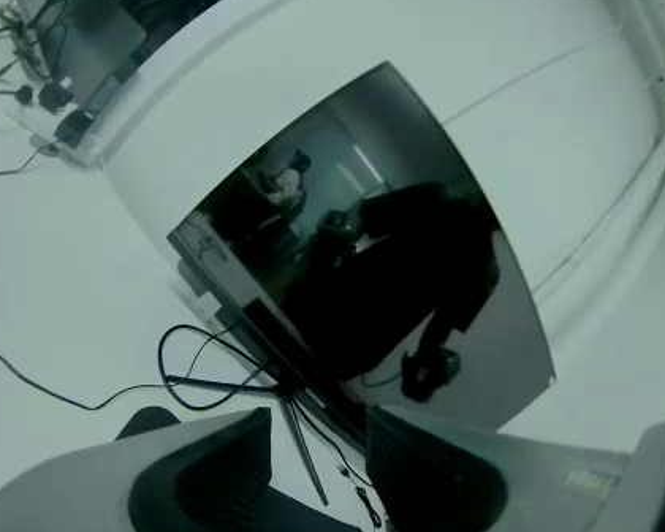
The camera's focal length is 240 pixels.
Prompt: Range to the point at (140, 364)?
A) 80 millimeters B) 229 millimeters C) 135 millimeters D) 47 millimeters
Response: B

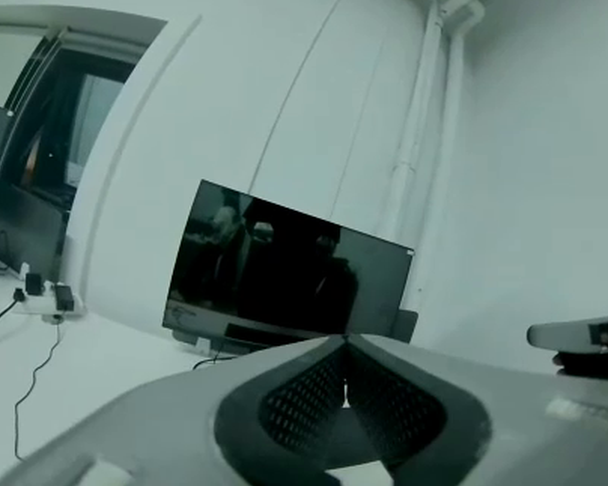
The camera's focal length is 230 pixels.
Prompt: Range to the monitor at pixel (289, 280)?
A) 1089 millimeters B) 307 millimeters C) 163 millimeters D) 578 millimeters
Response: D

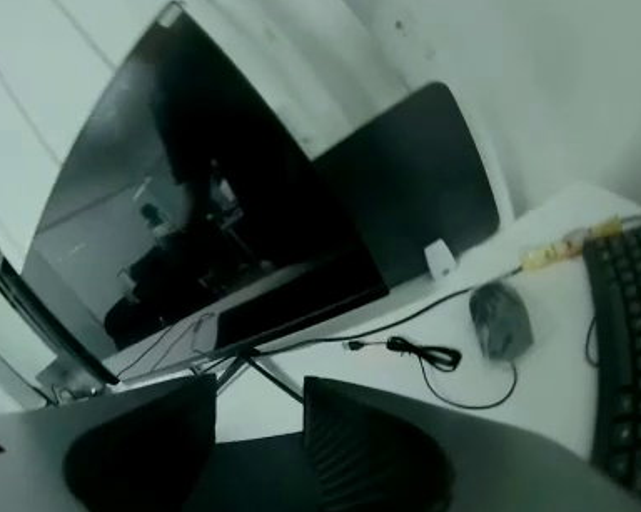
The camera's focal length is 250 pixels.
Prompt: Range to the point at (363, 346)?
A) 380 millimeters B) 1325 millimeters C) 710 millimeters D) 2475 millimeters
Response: A

